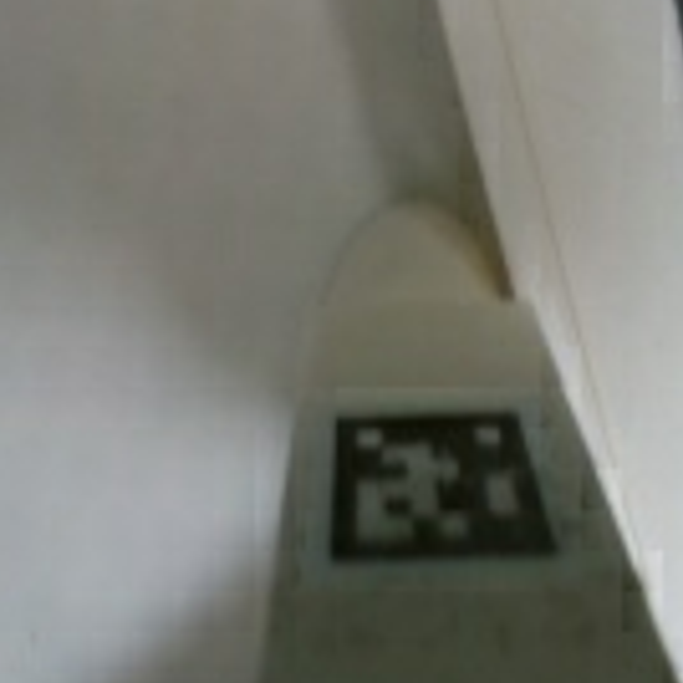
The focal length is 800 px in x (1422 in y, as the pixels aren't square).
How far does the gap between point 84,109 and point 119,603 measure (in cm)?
5.1

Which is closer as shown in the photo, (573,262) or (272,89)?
(573,262)

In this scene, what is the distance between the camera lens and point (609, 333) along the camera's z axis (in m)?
0.11

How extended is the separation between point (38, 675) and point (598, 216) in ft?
0.37

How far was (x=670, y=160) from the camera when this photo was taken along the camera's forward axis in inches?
4.22

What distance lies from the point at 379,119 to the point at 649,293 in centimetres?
4.7

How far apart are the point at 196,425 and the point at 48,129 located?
0.04 metres

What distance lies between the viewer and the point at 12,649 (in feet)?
0.51

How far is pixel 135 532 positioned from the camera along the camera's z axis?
0.15 meters

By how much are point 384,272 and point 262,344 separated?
0.03 m

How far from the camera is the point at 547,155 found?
0.355 ft

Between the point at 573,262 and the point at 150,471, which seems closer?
the point at 573,262

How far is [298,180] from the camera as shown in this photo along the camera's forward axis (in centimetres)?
13.7

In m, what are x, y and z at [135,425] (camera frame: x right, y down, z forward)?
(-0.037, 0.009, 0.146)

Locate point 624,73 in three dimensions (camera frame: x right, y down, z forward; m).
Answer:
(0.037, -0.020, 0.106)

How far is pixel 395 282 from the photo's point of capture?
12.1cm

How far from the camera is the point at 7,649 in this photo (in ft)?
0.51

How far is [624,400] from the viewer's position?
4.45 inches

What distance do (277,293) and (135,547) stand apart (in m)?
0.04

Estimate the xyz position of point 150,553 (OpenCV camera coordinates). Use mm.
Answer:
(-35, 22, 150)

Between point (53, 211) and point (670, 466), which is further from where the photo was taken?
point (53, 211)
